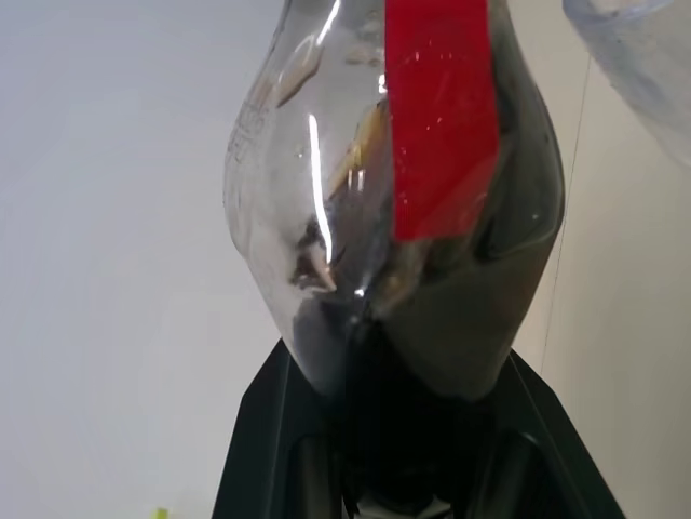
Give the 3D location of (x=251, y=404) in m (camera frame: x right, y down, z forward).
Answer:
(-0.014, 0.022, 0.065)

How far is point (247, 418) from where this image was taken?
0.206ft

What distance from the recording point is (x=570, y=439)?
2.46 inches

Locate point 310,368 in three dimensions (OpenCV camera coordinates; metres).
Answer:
(-0.005, 0.016, 0.065)

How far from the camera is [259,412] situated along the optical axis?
0.063 metres

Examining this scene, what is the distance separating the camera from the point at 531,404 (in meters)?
0.067

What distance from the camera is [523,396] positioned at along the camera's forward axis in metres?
0.068

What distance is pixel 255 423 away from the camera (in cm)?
6.2

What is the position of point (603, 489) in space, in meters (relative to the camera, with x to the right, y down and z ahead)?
(0.035, 0.031, 0.057)

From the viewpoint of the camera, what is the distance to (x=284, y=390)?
0.066m

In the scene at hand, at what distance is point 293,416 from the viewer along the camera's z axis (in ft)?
0.206

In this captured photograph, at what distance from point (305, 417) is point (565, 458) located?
0.038m

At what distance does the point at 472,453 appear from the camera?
0.219 ft
